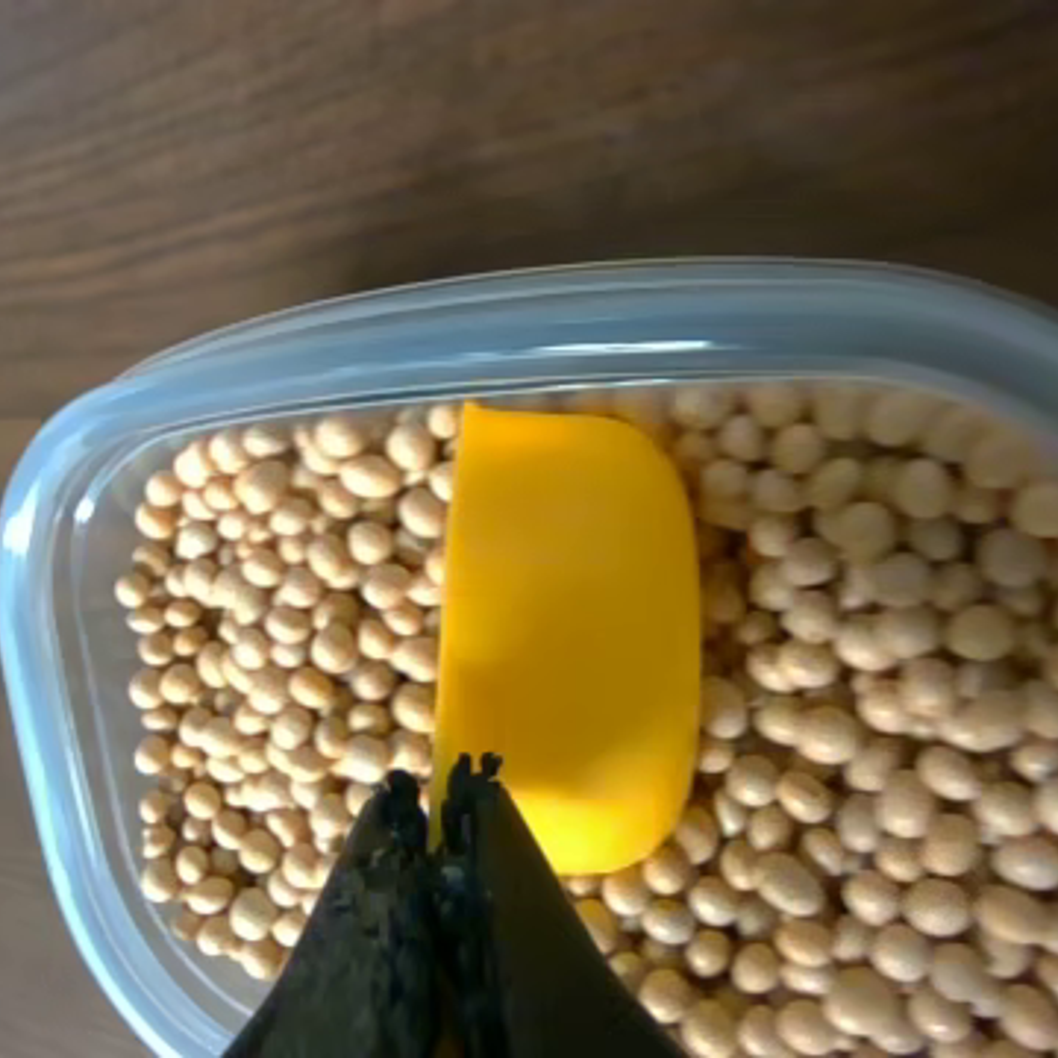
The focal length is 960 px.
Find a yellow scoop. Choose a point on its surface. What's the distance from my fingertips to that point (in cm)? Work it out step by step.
Where the fingertips would meet: pixel (406, 874), depth ≈ 9.5 cm
Yellow scoop: pixel (571, 556), depth ≈ 10.9 cm
Ahead = object depth − fingertip depth = 10.9 − 9.5 = 1.4 cm
Right of the fingertips ≈ 1.9 cm
Down from the fingertips ≈ -3.1 cm
Total distance = √(ahead² + right² + down²) = √(1.4² + 1.9² + (-3.1)²) = 3.9 cm
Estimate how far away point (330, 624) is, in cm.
14.1
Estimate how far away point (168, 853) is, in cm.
16.1
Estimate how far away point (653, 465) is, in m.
0.112
